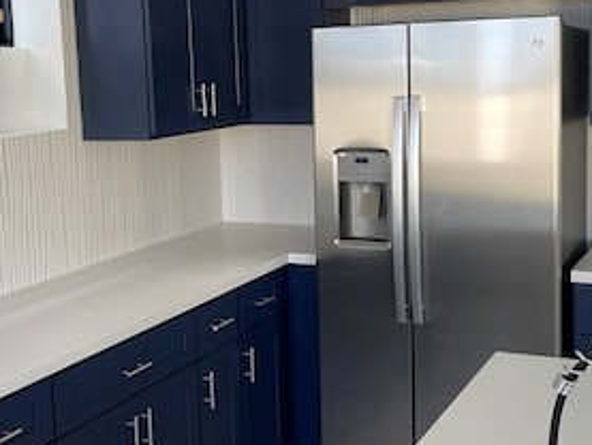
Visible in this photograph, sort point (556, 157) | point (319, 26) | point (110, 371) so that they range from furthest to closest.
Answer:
point (319, 26), point (556, 157), point (110, 371)

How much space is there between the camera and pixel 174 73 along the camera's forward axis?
11.8 ft

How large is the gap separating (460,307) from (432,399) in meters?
0.36

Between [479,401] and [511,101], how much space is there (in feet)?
4.73

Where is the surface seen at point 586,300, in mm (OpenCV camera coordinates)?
(986, 263, 3434)

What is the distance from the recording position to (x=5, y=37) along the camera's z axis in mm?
3466

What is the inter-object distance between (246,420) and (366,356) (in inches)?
19.3

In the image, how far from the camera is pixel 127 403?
290cm

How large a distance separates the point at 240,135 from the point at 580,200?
1578mm

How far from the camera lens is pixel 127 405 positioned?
290 cm

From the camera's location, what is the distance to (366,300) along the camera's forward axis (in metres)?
3.66

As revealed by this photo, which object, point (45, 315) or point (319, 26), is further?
point (319, 26)

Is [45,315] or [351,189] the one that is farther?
[351,189]

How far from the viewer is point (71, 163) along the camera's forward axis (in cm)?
355

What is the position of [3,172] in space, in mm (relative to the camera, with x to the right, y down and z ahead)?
(-941, -163, 3222)

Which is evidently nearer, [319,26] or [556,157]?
[556,157]

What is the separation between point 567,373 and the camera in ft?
4.41

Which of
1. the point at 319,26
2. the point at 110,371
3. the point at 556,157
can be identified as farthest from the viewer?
the point at 319,26

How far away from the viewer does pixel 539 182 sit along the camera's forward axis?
131 inches

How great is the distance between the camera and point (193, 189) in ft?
14.3

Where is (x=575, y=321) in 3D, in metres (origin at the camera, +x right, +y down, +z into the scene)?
(0.96, 0.34, 3.47)

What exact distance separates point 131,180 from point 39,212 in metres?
0.57

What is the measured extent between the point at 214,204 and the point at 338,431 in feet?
4.16
